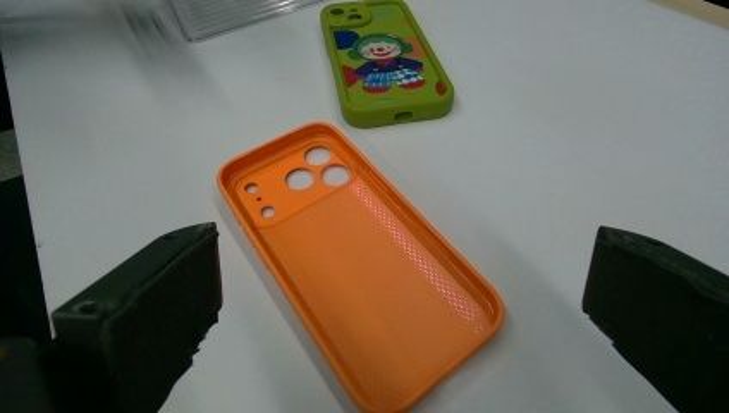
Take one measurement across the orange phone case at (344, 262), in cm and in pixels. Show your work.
Physical span: about 7.7 cm
Endpoints: (292, 308), (410, 207)
Apparent span = sqrt((410 - 292)^2 + (308 - 207)^2) = 155 px
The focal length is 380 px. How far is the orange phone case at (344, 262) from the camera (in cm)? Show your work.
Distance = focal length * physical span / apparent span = 380 * 7.7 / 155 = 18.9 cm
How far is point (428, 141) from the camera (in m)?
0.23
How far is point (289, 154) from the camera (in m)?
0.23
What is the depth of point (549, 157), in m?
0.22
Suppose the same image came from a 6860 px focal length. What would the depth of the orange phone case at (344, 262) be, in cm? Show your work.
Distance = focal length * physical span / apparent span = 6860 * 7.7 / 155 = 340.8 cm
